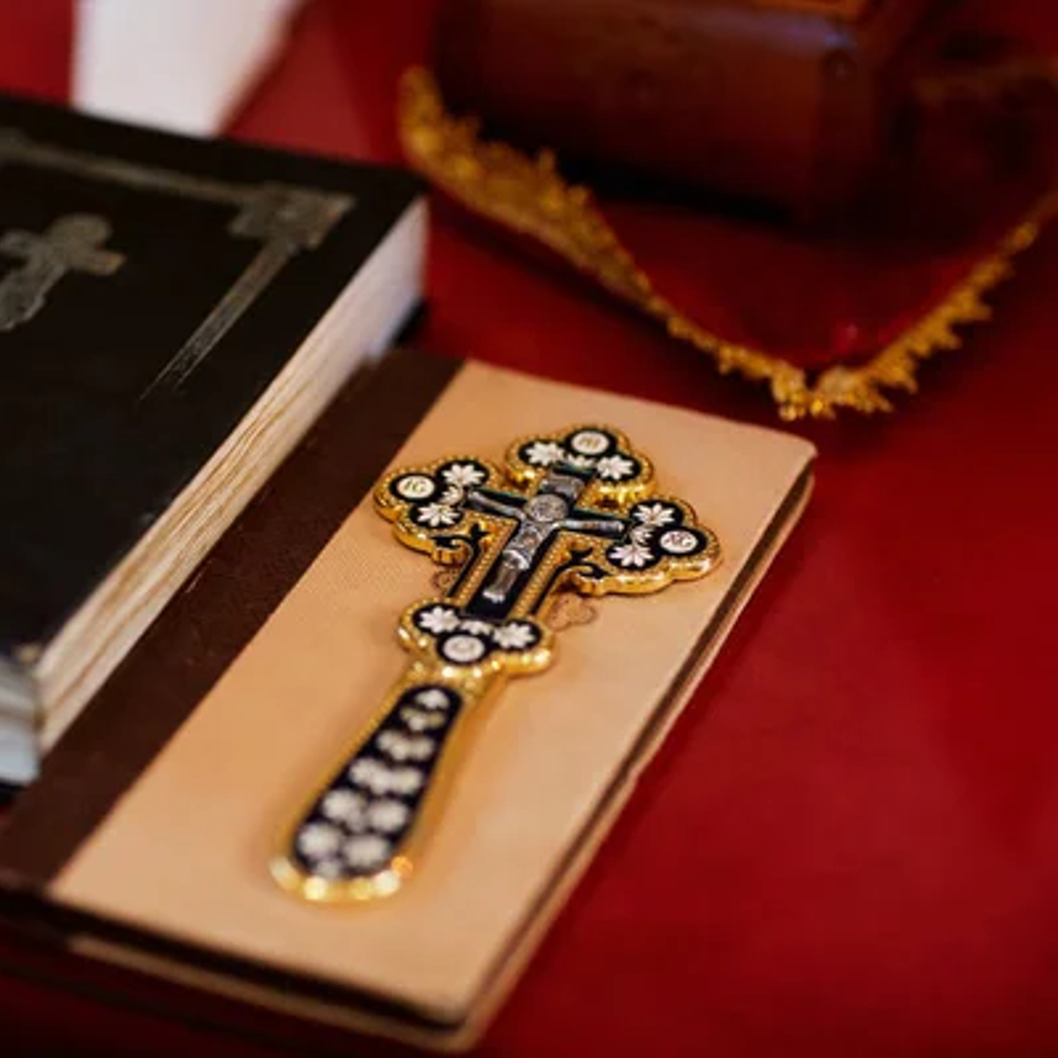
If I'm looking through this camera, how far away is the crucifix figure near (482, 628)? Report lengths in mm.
1104 millimeters
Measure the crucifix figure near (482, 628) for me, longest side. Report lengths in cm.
18 centimeters
